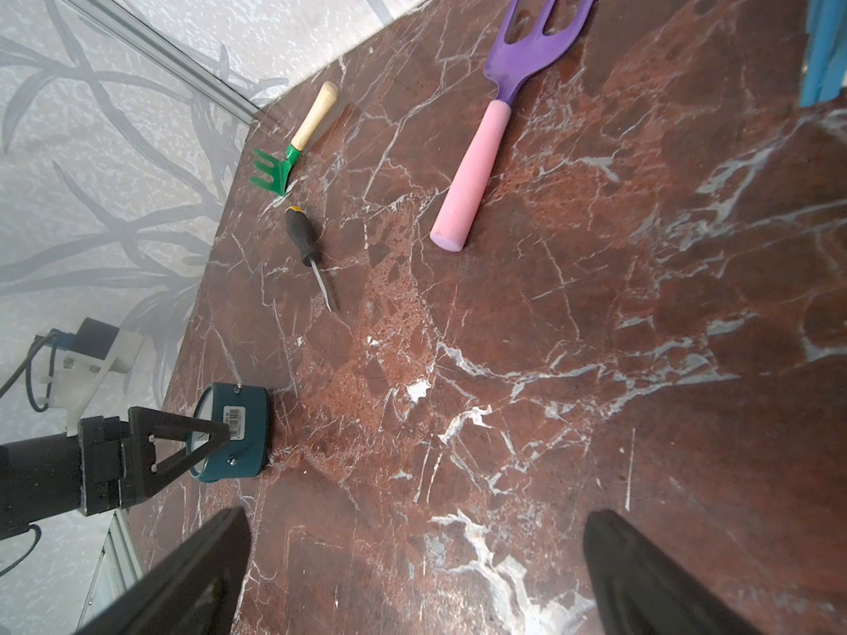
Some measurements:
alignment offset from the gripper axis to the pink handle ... 4 cm to the right, 6 cm up.
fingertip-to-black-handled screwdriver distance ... 35 cm.
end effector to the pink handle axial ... 20 cm.
